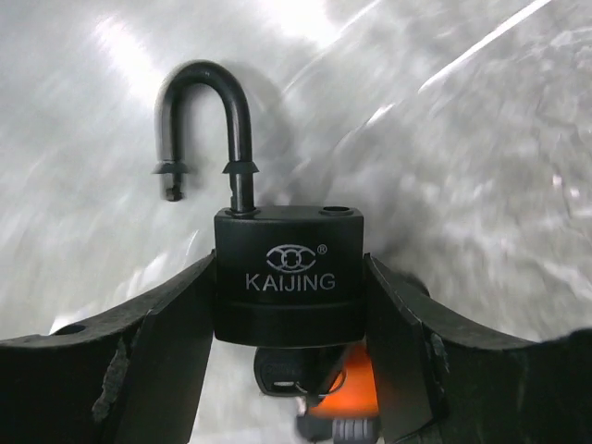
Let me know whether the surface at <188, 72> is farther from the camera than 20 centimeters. no
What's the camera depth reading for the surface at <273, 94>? 14.7 centimeters
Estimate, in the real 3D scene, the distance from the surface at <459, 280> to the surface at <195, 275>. 12.7 centimeters
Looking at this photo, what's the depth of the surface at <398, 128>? 15.2 centimeters
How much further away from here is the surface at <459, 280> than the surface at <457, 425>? 11.5 centimeters
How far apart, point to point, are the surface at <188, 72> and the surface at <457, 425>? 13.3 centimeters
